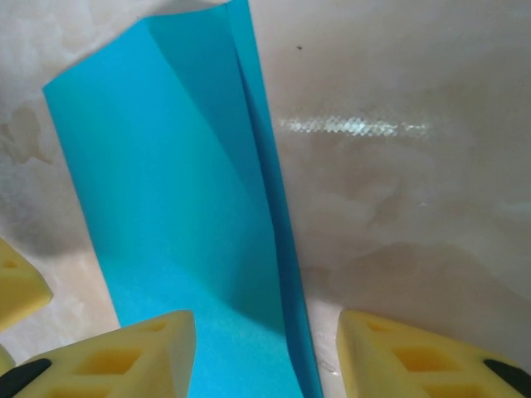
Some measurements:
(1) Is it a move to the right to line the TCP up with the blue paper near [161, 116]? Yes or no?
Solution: no
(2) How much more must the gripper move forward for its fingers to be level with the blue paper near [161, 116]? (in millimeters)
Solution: Estimated 41 millimeters.
